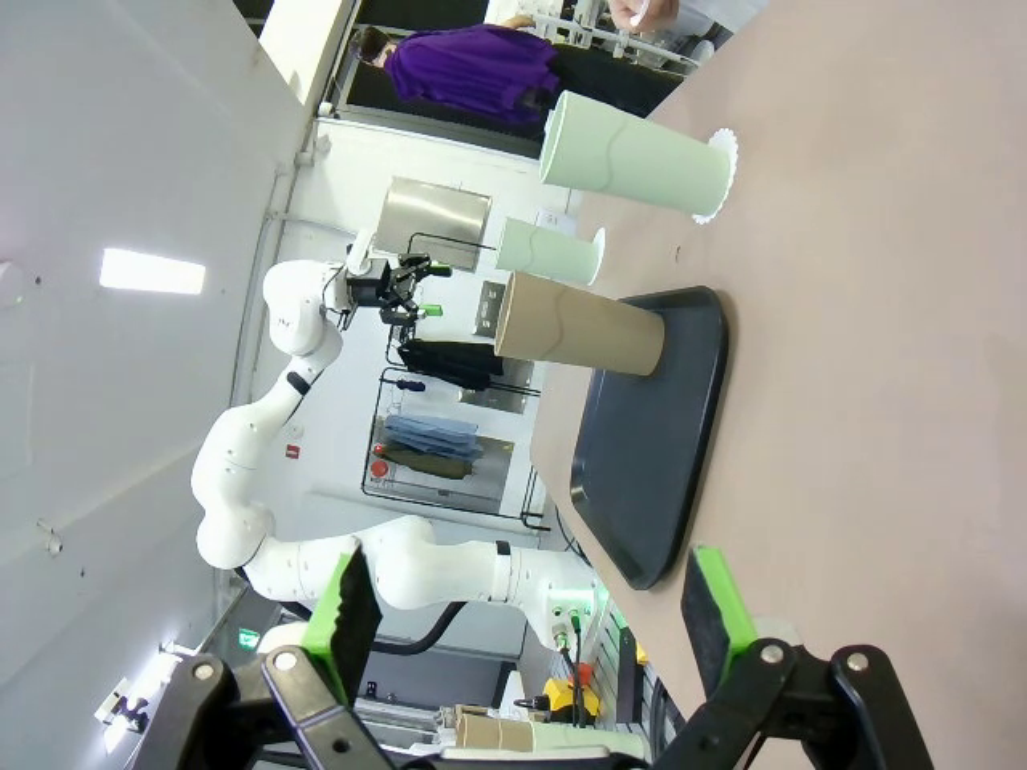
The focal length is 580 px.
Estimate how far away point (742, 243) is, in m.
0.429
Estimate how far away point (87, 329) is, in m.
1.941
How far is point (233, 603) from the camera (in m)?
4.093
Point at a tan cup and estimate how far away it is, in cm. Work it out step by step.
Position in the image: (551, 321)
Endpoints: (574, 363), (588, 292)
Span in the image = √((588 - 574)² + (363 - 292)²) = 72 px
Real span ≈ 6.9 cm
Depth = focal length × real span / span in the image = 580 × 6.9 / 72 = 55.6 cm
